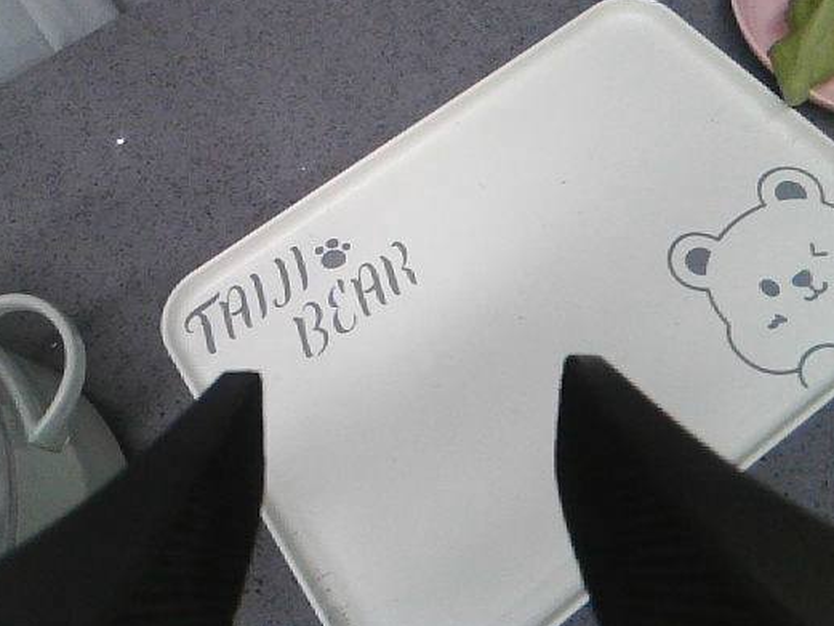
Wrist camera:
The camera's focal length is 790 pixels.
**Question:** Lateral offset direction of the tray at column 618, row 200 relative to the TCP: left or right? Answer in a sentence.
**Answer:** To bring the tool in line with the tray at column 618, row 200, nudge it right.

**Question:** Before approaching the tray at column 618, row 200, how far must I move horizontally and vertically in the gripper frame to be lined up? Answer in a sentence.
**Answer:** Aligning the claw with the tray at column 618, row 200 in the tool frame takes 0.130 m right and 0.094 m down.

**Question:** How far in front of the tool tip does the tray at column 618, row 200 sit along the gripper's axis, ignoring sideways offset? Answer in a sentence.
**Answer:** The axial distance from the jaws to the tray at column 618, row 200 is 0.336 m.

